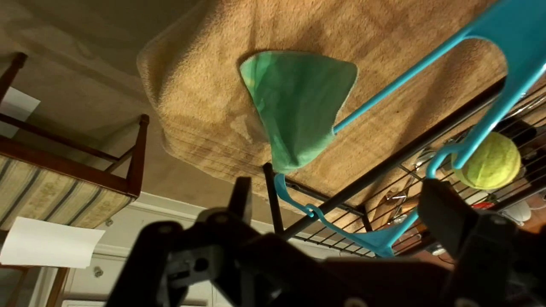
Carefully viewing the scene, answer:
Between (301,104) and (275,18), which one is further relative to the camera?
(301,104)

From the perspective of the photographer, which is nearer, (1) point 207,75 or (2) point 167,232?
(2) point 167,232

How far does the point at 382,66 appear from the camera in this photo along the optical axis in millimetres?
431

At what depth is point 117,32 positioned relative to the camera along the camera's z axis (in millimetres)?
1146

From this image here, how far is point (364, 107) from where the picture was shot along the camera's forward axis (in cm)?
28.3

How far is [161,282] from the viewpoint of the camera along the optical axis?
0.276ft

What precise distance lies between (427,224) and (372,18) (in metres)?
0.30

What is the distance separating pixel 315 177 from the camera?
58.8cm

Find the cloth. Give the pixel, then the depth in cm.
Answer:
[303, 110], 38.1 cm

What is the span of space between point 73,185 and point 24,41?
56.6 cm

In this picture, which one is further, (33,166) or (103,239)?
(103,239)

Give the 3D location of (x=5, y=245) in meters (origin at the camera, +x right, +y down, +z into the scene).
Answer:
(-0.974, 0.329, 1.132)

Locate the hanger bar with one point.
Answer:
(396,87)

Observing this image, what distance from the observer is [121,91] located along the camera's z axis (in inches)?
52.69

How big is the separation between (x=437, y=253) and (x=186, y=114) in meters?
0.70

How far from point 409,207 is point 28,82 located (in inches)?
56.96

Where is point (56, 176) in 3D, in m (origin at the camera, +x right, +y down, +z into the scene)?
(-0.693, 0.069, 0.991)

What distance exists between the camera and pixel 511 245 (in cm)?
9.7

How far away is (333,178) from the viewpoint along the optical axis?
0.61 m
